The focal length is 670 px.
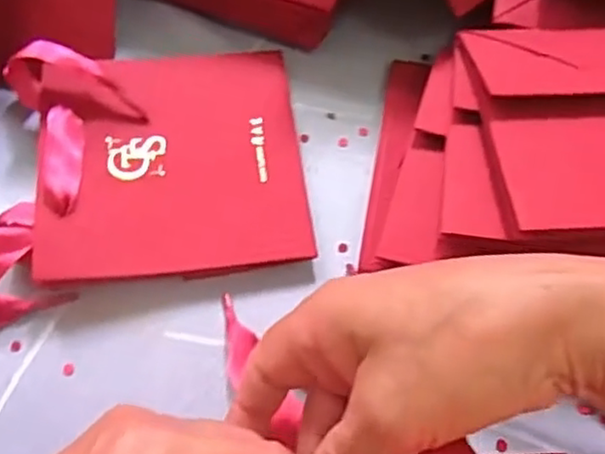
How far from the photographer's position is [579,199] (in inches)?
11.44

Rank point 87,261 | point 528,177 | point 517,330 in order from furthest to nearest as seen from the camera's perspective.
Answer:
1. point 87,261
2. point 528,177
3. point 517,330

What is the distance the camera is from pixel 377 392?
20.8 centimetres

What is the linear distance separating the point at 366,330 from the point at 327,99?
208mm

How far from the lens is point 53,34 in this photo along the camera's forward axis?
1.295 ft

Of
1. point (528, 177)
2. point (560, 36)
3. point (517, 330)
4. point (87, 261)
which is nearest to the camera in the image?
point (517, 330)

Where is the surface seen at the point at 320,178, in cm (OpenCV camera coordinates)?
(1.0, -2.7, 36.9)

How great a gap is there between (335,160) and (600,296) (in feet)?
0.655

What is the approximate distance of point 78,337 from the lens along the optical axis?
327mm

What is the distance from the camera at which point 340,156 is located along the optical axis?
0.377m

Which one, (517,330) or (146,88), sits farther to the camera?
(146,88)

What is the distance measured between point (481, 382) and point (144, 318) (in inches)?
7.34

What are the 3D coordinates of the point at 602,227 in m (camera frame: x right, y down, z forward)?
(0.123, 0.000, 0.281)

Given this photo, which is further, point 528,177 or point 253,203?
point 253,203

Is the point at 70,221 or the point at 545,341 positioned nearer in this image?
the point at 545,341

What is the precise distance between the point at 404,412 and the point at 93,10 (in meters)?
0.311

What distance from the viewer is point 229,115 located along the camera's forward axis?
376 millimetres

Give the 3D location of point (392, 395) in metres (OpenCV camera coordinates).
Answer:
(0.027, 0.051, 0.203)

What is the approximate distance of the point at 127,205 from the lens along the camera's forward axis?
0.346 metres

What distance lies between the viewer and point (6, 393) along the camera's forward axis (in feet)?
1.032

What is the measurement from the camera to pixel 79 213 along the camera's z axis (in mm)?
337

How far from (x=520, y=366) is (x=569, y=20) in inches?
9.70

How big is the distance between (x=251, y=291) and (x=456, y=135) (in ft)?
0.415
